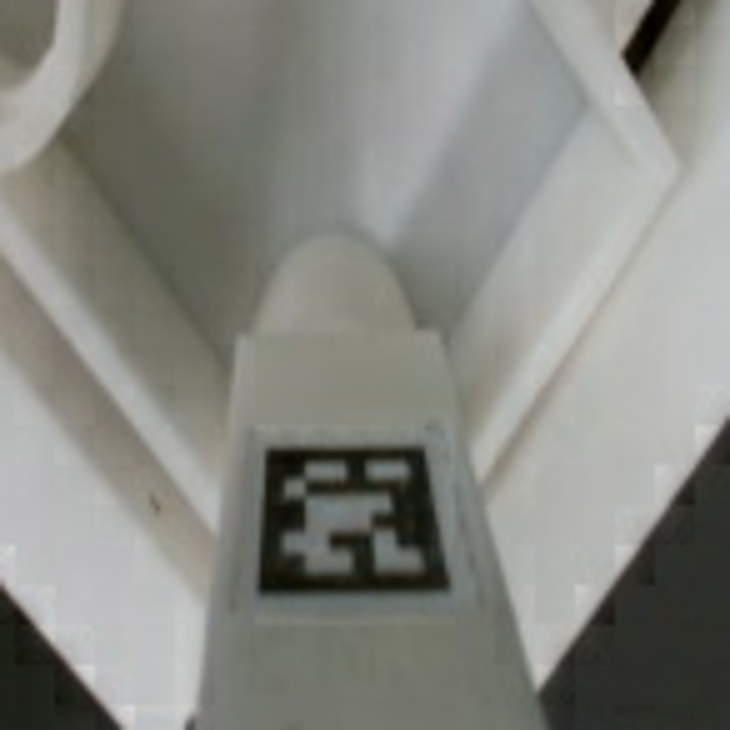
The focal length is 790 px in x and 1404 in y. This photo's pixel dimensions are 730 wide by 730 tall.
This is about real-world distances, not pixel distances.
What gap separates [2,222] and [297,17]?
54 mm

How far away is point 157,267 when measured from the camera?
0.489 feet

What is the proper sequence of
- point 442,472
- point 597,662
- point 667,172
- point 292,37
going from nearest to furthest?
point 442,472 < point 667,172 < point 292,37 < point 597,662

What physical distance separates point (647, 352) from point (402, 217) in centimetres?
4.5

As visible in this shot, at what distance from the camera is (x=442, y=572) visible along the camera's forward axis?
0.265 ft

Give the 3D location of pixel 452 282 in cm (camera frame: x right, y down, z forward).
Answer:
(1.7, -0.9, 15.2)

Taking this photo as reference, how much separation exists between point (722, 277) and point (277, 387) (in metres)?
0.070

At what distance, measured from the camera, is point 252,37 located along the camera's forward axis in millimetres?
140

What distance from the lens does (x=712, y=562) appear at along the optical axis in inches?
6.67

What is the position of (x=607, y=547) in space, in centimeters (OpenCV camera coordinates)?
(3.9, 1.7, 13.3)

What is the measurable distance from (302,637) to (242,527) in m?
0.012

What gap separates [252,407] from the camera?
0.317 ft

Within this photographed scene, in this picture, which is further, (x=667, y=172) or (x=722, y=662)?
(x=722, y=662)

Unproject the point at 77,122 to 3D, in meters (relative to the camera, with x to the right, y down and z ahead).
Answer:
(-0.053, -0.025, 0.142)

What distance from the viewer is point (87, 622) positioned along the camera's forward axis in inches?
5.34

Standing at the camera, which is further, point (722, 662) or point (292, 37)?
point (722, 662)

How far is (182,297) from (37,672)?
0.062 meters

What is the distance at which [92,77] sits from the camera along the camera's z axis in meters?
0.128

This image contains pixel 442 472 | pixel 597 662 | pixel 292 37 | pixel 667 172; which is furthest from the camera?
pixel 597 662

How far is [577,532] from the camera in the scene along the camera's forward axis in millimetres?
132

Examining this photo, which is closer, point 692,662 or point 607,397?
point 607,397

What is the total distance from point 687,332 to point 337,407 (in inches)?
2.35

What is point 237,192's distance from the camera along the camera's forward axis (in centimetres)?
14.6
